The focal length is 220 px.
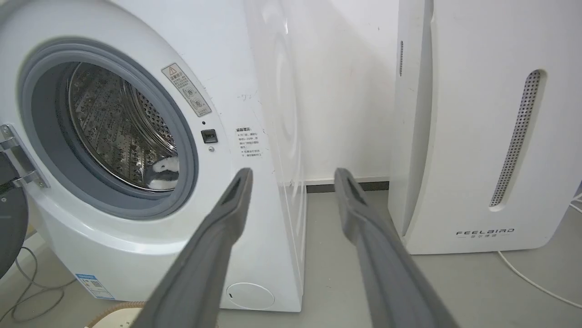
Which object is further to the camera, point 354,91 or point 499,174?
point 354,91

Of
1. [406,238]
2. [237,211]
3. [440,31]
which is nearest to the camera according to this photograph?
[237,211]

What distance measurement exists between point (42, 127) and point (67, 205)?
0.179 metres

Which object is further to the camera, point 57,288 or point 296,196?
point 57,288

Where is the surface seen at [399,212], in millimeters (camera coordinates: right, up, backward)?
(324, -149, -657)

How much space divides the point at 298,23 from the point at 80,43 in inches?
23.15

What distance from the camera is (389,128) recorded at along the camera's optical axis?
2.695 feet

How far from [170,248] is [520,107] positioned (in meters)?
0.758

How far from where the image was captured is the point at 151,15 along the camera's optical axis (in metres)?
0.268

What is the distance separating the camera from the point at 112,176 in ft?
1.754

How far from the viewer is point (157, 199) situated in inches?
20.45

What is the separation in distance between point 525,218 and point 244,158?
685 mm

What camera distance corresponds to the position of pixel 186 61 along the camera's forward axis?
0.289 metres

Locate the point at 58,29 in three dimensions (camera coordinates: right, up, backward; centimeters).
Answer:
(-33.7, 19.2, -30.5)

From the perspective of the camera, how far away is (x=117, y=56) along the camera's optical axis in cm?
31.4

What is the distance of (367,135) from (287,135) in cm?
46.3

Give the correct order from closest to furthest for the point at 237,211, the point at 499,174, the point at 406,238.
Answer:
the point at 237,211, the point at 499,174, the point at 406,238

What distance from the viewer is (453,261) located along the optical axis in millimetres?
608

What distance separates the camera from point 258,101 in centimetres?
30.3

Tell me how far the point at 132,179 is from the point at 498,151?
0.840 metres

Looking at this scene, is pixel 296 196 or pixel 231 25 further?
pixel 296 196

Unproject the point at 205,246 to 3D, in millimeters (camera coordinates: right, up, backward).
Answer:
(-28, -28, -73)

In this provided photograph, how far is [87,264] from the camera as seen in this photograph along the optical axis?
541 millimetres
